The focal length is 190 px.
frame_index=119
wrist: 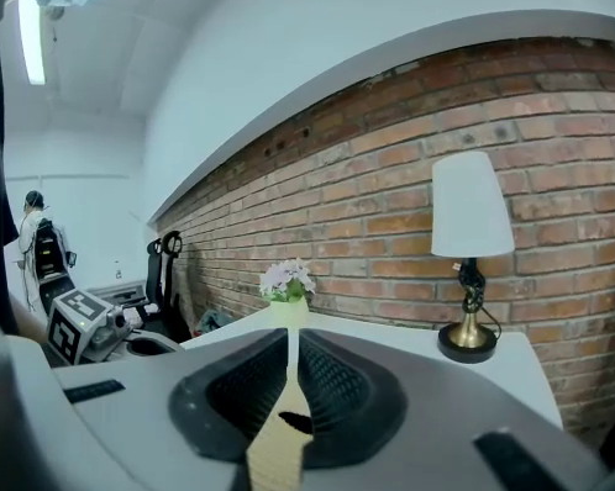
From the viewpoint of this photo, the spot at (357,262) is 55cm away.
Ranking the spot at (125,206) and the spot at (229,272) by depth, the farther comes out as the spot at (125,206).
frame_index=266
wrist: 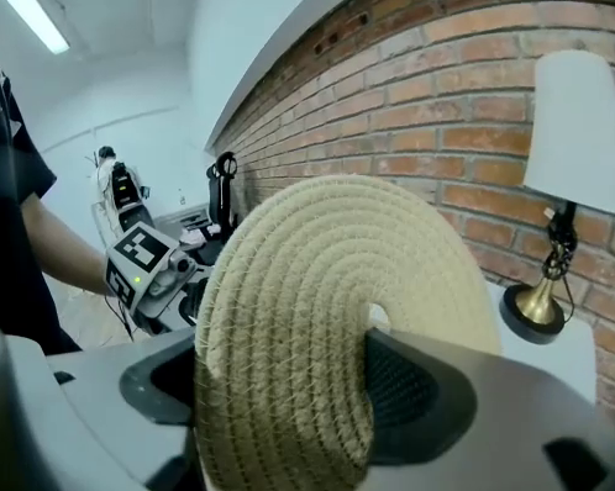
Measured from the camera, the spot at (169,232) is 189cm away.
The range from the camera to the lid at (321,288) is 9cm.
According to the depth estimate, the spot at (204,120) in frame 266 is 154cm from the camera.
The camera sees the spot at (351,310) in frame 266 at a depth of 8cm.
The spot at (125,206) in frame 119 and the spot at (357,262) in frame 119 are 291cm apart.
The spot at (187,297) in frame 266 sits 21cm from the camera.
